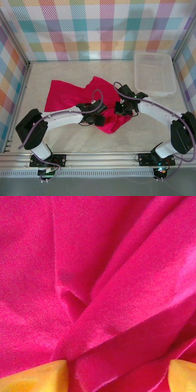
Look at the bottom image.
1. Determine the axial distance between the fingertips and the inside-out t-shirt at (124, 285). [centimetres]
1.4 centimetres
